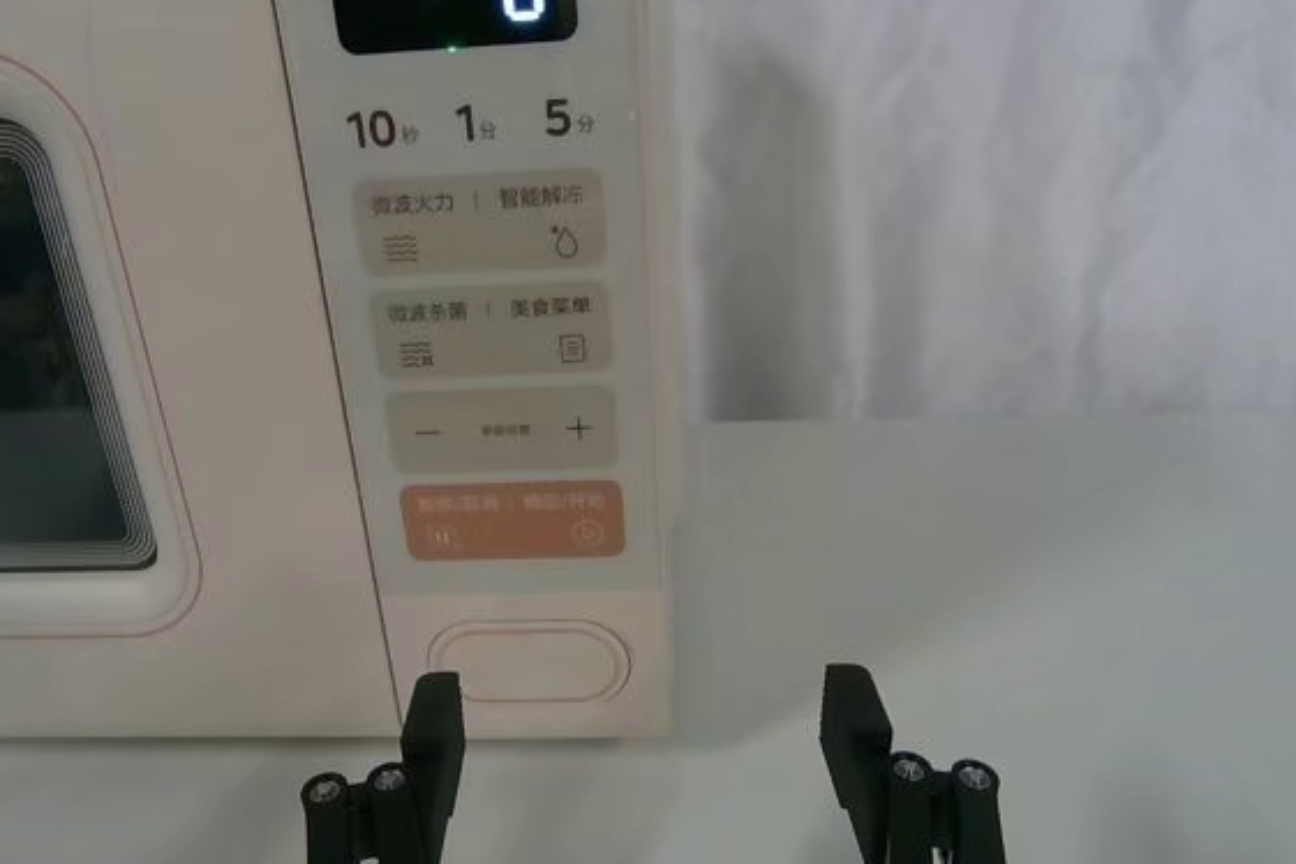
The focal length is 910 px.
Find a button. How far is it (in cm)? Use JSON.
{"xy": [546, 659], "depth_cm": 25.9}
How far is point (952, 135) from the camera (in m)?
0.516
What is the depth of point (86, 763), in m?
0.288
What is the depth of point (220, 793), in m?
0.275
